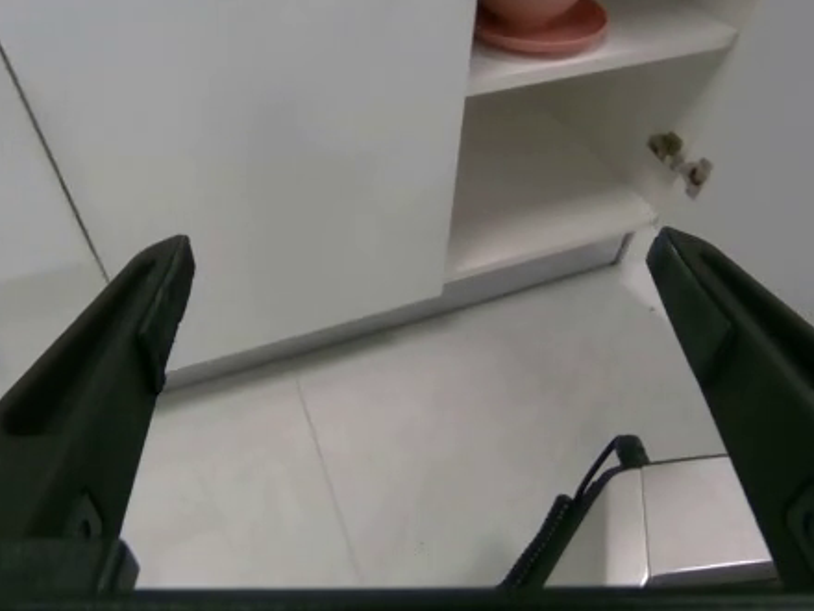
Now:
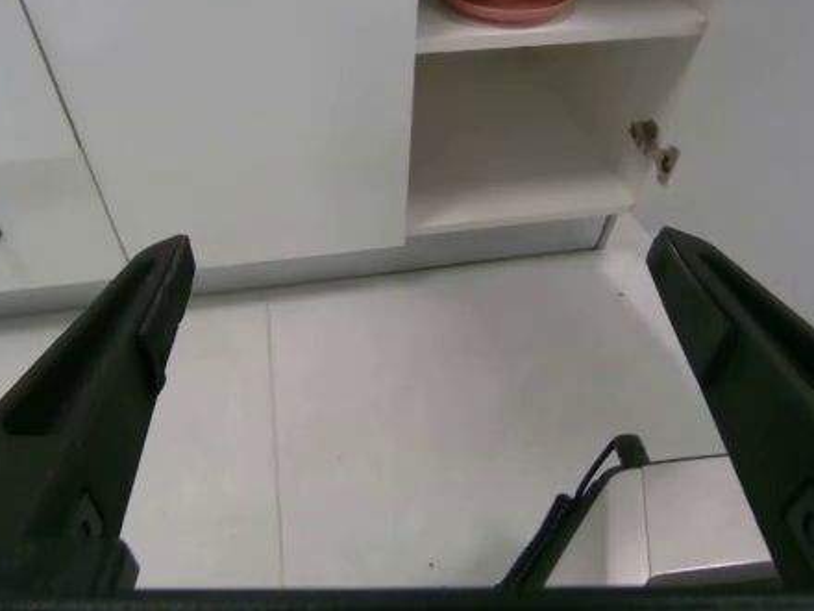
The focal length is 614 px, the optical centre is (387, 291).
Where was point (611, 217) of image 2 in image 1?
[632, 232]
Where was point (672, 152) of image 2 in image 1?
[703, 165]
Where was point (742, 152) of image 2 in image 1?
[787, 162]
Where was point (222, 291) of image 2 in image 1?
[252, 366]
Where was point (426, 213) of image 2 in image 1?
[459, 256]
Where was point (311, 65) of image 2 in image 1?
[358, 126]
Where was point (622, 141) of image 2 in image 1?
[640, 156]
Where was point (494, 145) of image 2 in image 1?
[504, 171]
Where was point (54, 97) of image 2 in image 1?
[63, 198]
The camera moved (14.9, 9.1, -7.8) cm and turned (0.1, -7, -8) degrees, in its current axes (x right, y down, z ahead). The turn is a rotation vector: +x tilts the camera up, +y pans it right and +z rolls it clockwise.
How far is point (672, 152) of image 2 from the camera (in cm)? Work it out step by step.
Match in image 1: (703, 165)
Lens distortion: small
Corrected for the turn = (703, 165) rotated by (-0.1, 7, 8) degrees = (821, 211)
Shift in x = 821 - 672 = 149 px
Pixels from centre = 821 - 387 = 434 px
Depth = (focal length × move right - pixels from centre × move ahead) / shift = (614 × 14.9 - 434 × (-7.8)) / 149 = (9148.6 - (-3385.2)) / 149 = 12533.8 / 149 = 84.1 cm
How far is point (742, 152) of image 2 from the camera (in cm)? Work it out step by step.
Match in image 1: (787, 162)
Lens distortion: small
Corrected for the turn = (787, 162) rotated by (-0.1, 7, 8) degrees = (919, 219)
Shift in x = 919 - 742 = 177 px
Pixels from centre = 919 - 387 = 532 px
Depth = (focal length × move right - pixels from centre × move ahead) / shift = (614 × 14.9 - 532 × (-7.8)) / 177 = (9148.6 - (-4149.6)) / 177 = 13298.2 / 177 = 75.1 cm
